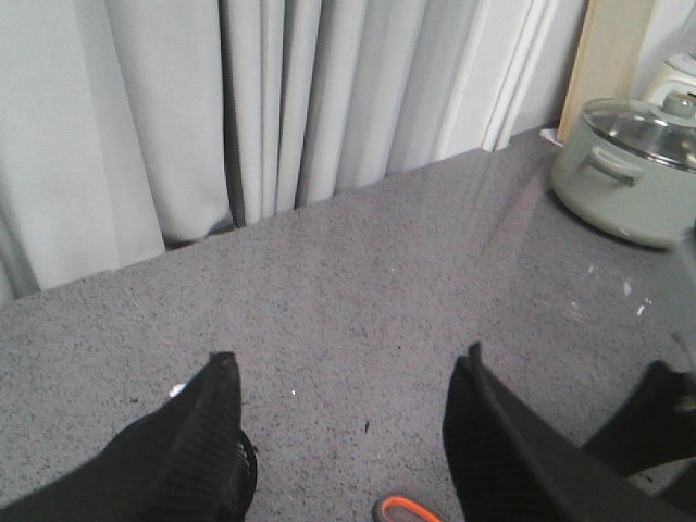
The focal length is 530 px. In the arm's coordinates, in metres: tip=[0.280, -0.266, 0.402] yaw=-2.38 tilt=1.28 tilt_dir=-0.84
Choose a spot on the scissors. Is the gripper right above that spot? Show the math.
Scissors: pixel (393, 500)
Spot straight below the gripper: below the image
Error right in the image ≈ 0.077 m
Error up in the image ≈ 0.135 m
Image right, in the arm's axes = (cos(yaw), sin(yaw)) = (cos(-2.38), sin(-2.38)) = (-0.724, -0.690)
Image up, in the arm's axes = (-sin(yaw), cos(yaw)) = (0.690, -0.724)
Move = error right × image right + error up × image up = 0.077 × (-0.724, -0.690) + 0.135 × (0.690, -0.724) = (0.037, -0.151) m
New position = tip + move = (0.280, -0.266) + (0.037, -0.151) = (0.317, -0.417) m
Length of the move = √(0.037² + (-0.151)²) = 0.155 m
Lined up (within 0.02 m)? 0.155 ≥ 0.02, so no
